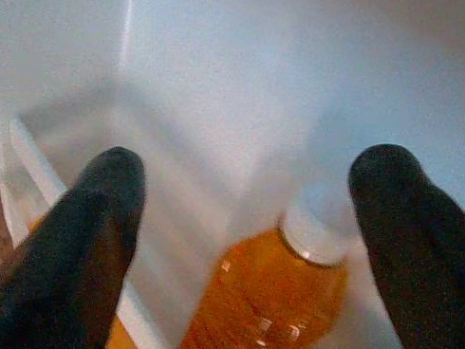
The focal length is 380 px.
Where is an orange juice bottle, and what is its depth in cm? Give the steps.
Location: (268, 305)
Opposite edges: (234, 244), (317, 339)
Size in the image = sqrt((317 - 234)^2 + (339 - 244)^2) = 126 px
Actual size: about 5.2 cm
Distance = focal length * actual size / size in the image = 380 * 5.2 / 126 = 15.7 cm
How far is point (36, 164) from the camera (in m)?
0.234
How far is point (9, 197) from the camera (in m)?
0.268
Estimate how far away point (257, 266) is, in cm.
15.9
